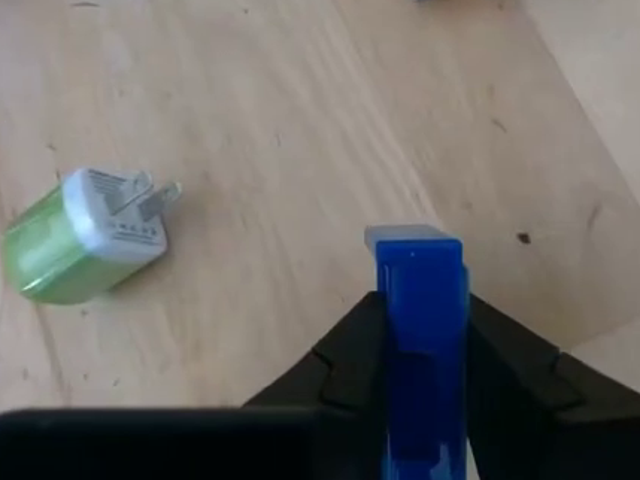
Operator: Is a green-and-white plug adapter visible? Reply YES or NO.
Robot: YES
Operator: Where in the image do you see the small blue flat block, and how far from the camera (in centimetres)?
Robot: (416, 328), 9 centimetres
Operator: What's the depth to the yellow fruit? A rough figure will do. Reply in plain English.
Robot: This photo doesn't show any yellow fruit.
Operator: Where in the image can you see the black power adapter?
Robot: I can't find the black power adapter in this picture.
